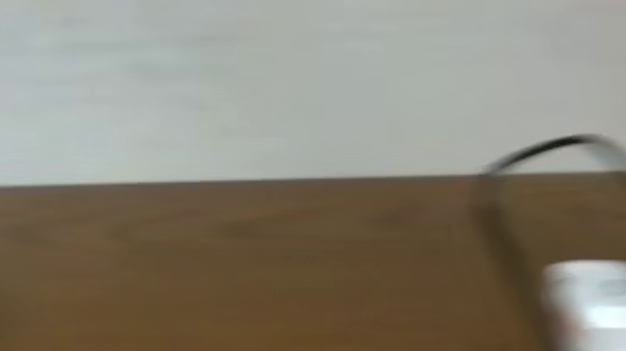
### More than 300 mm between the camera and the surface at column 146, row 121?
Yes

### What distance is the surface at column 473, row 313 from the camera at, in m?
It's about 0.406 m away.

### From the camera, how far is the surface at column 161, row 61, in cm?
It's about 60.9 cm away.

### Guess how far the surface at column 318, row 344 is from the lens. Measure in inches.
15.4 in.

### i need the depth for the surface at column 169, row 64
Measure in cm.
60.9 cm from the camera.

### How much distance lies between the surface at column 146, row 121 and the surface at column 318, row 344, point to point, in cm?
They're about 33.6 cm apart.

